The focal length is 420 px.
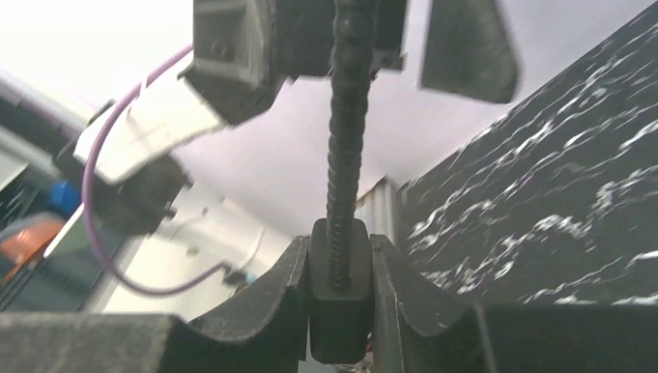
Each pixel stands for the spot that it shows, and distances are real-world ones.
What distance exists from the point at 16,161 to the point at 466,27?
339.6 cm

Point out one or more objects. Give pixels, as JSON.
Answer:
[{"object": "cable lock", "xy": [338, 324]}]

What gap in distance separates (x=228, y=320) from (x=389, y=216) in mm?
698

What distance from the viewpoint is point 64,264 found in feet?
7.437

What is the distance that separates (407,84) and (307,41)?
21.95 inches

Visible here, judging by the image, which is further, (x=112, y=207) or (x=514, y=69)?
(x=112, y=207)

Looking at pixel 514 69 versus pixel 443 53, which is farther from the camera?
pixel 443 53

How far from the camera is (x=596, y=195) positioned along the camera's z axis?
0.451m

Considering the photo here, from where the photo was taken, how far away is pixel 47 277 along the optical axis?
85.87 inches

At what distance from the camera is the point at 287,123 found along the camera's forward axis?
0.777 metres

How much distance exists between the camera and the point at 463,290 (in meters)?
0.524

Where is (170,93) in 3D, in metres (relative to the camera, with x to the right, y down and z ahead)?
(-0.126, -0.074, 0.339)

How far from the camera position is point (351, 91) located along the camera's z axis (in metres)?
0.080

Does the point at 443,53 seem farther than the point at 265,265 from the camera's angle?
No

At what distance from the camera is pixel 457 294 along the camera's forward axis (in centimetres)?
52.7

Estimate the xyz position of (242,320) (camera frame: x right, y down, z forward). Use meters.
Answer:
(-0.016, 0.025, 0.078)

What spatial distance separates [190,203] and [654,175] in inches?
19.95

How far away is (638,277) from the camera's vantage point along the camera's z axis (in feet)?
1.209
